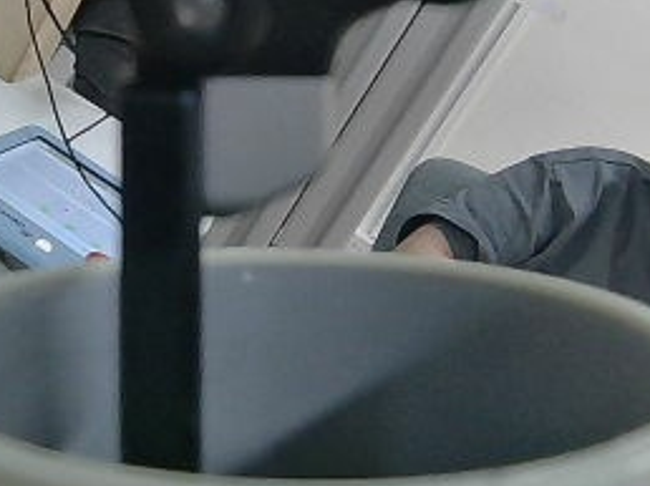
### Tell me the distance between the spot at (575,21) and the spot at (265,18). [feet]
About 7.9ft

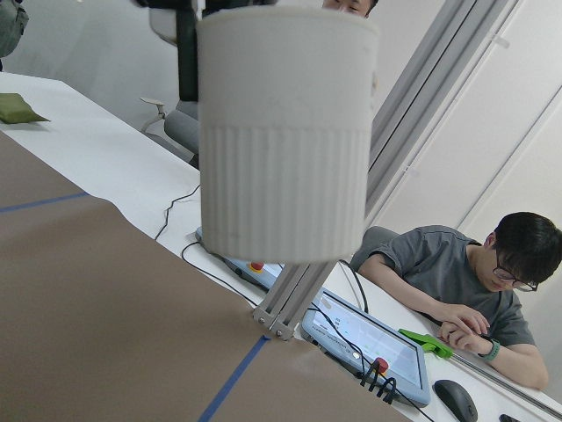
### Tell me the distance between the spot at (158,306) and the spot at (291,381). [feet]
About 0.7ft

